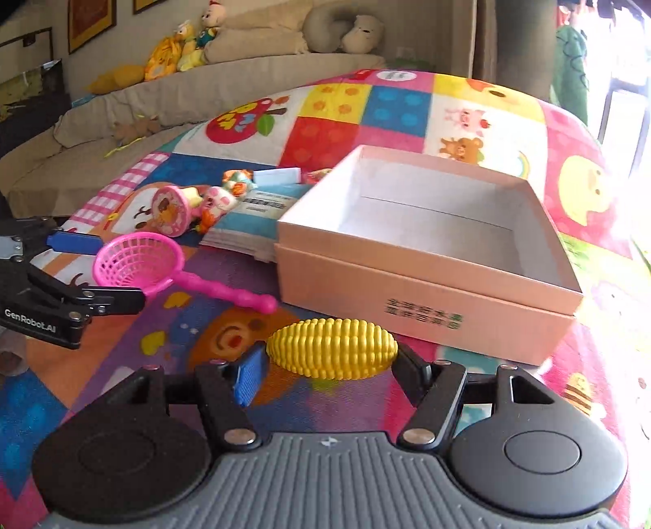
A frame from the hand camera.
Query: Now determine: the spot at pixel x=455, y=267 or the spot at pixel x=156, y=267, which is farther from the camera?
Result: the spot at pixel x=156, y=267
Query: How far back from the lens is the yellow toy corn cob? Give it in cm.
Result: 11.4 centimeters
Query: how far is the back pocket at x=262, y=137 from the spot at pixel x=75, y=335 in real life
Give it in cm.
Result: back pocket not visible
